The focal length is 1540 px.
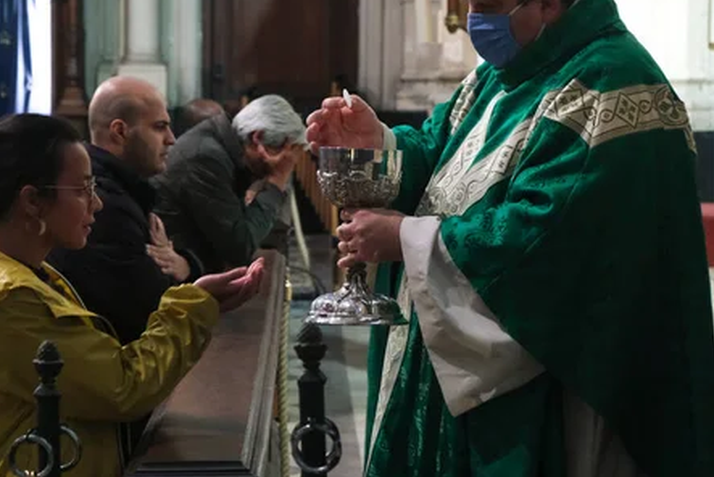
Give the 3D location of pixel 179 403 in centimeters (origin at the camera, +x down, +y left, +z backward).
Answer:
(30, 32, -281)

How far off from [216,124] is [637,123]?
310cm

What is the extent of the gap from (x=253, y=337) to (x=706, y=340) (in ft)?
3.90

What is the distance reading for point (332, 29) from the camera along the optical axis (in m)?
15.8

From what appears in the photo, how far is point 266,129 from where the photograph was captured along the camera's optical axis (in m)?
5.57

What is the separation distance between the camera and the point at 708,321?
2.83 metres

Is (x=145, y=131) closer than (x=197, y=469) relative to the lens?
No

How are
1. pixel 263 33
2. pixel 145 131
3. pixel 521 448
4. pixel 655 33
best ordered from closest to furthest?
pixel 521 448
pixel 145 131
pixel 655 33
pixel 263 33

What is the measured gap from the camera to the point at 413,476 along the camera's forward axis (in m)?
2.98

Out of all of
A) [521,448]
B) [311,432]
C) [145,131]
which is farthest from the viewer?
[145,131]

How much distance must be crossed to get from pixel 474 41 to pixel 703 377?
2.45 feet

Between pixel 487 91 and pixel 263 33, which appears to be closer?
pixel 487 91

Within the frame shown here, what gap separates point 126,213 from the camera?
3.59 m

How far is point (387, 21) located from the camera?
50.0ft

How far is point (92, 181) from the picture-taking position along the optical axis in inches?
113

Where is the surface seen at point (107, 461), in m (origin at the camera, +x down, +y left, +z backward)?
(0.39, 0.44, -2.69)

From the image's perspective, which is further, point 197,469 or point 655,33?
point 655,33

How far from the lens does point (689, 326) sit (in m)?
2.80

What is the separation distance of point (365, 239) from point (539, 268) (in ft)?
1.06

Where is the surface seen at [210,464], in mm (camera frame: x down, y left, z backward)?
(343, 222, -2338)

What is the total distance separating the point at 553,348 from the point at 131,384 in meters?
0.74

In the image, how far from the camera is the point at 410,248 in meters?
2.81

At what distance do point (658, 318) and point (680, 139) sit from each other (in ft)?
1.07
